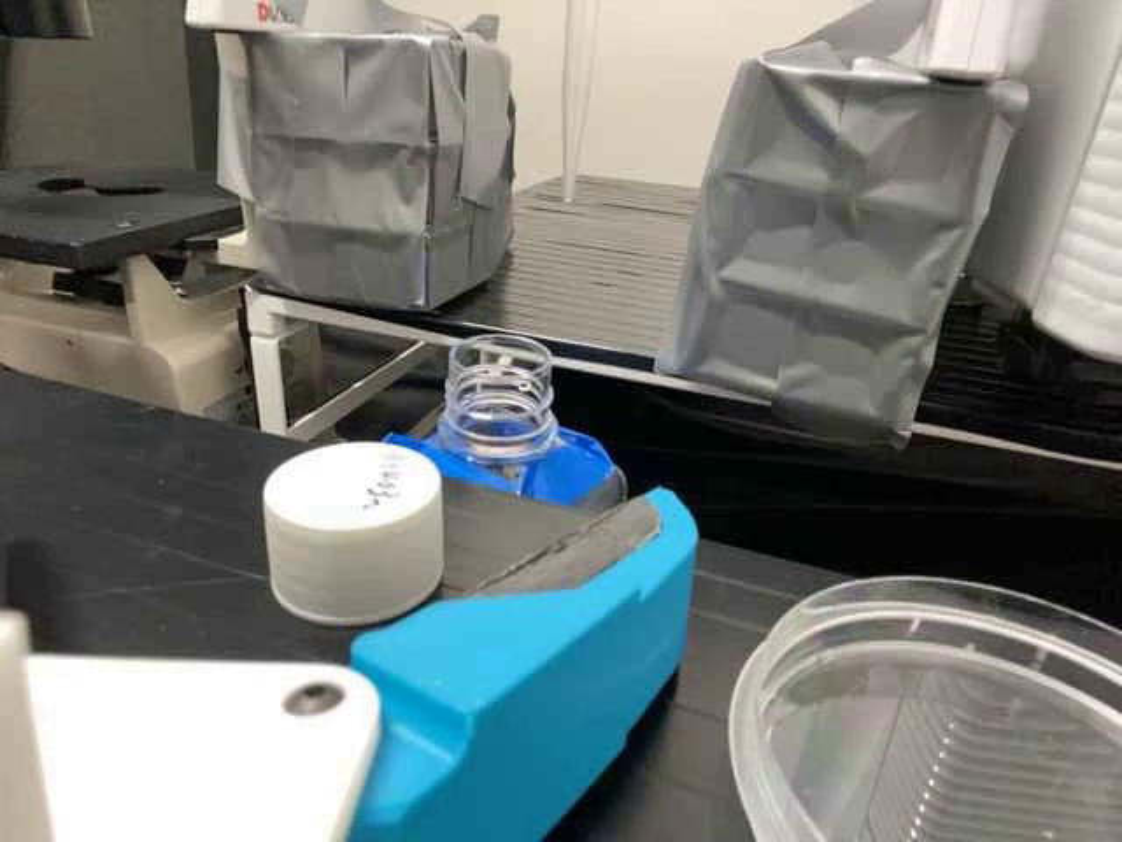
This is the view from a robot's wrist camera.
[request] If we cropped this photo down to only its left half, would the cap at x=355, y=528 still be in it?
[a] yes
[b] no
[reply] a
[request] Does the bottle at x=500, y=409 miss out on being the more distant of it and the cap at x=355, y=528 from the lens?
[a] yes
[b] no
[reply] b
